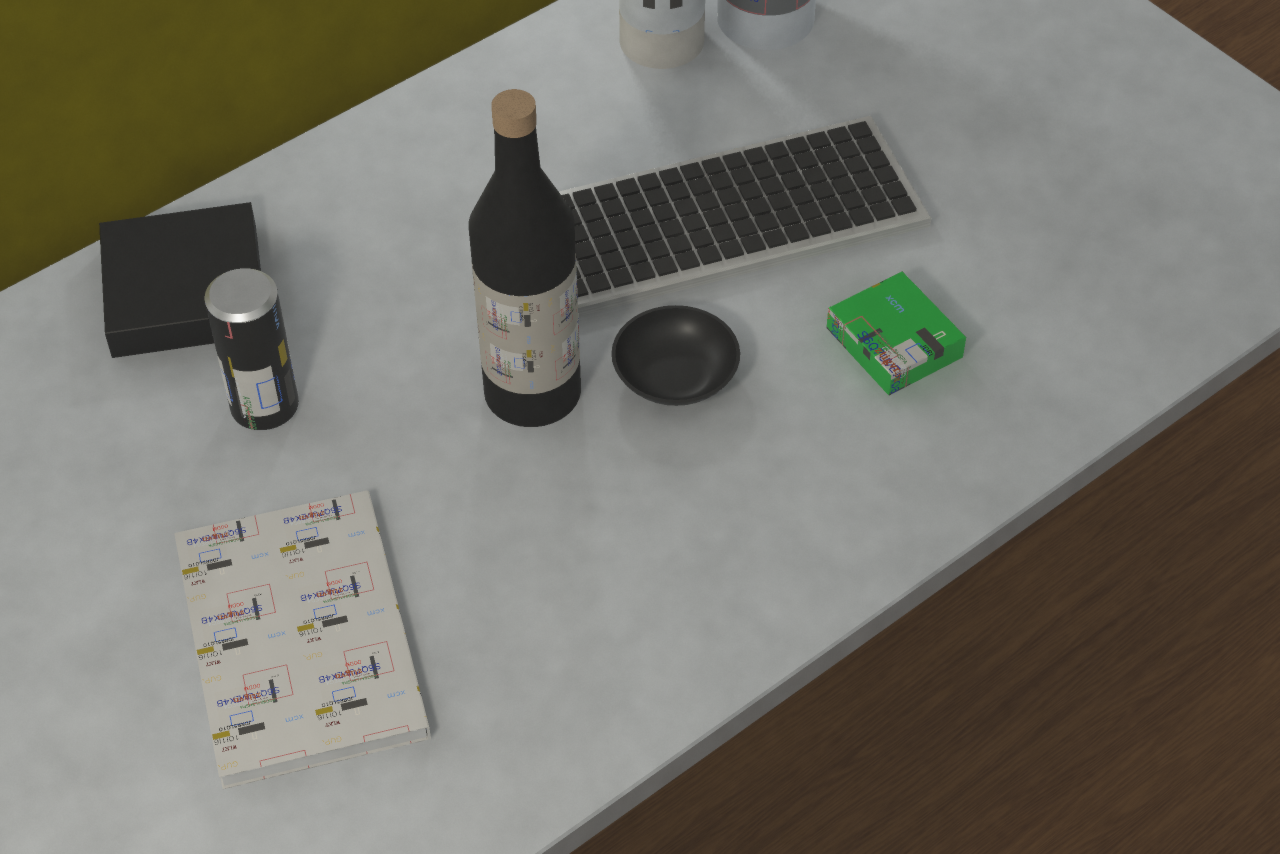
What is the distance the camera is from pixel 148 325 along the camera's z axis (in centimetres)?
174.0

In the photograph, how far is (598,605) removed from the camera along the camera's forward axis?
1.609 meters

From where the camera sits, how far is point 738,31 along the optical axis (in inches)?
77.85

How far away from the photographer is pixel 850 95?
194.6 centimetres

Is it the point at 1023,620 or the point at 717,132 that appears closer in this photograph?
the point at 717,132

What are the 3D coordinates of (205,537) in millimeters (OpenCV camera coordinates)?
(-318, 81, 1628)

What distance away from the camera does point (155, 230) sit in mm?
1805

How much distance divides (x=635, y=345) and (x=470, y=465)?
0.168 metres

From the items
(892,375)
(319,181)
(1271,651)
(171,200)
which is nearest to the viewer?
(892,375)

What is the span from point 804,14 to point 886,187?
0.213m

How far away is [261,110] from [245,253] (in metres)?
0.506

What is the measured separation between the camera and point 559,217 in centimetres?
157.1

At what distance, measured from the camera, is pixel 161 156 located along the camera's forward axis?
7.236ft

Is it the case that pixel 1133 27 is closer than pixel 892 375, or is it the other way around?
pixel 892 375

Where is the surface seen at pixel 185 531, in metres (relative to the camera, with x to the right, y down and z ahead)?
(-0.334, 0.077, 1.632)

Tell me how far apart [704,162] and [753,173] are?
0.139 feet

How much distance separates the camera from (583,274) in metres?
1.794
